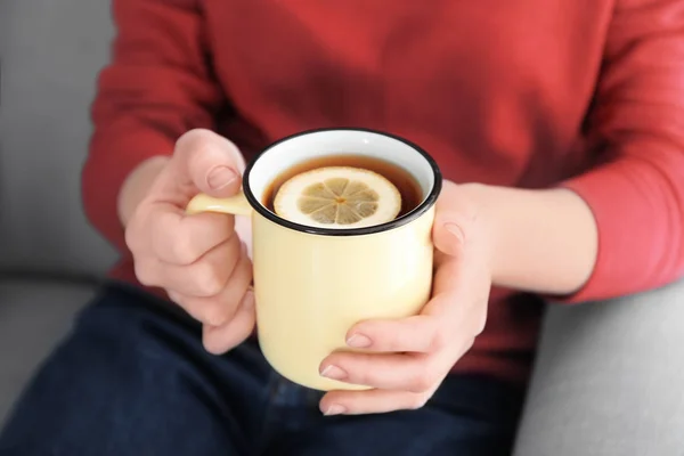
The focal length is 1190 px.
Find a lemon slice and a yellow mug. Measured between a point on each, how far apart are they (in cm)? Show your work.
Lemon slice: pixel (338, 198), depth ≈ 52.0 cm
Yellow mug: pixel (328, 257), depth ≈ 49.6 cm
Offset in the image plane ≈ 2.5 cm
Depth offset = 52.0 - 49.6 = 2.4 cm
Distance = √(offset in the image plane² + depth offset²) = √(2.5² + 2.4²) = 3.5 cm
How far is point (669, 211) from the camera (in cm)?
65.5
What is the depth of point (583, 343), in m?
0.643
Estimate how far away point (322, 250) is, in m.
0.494
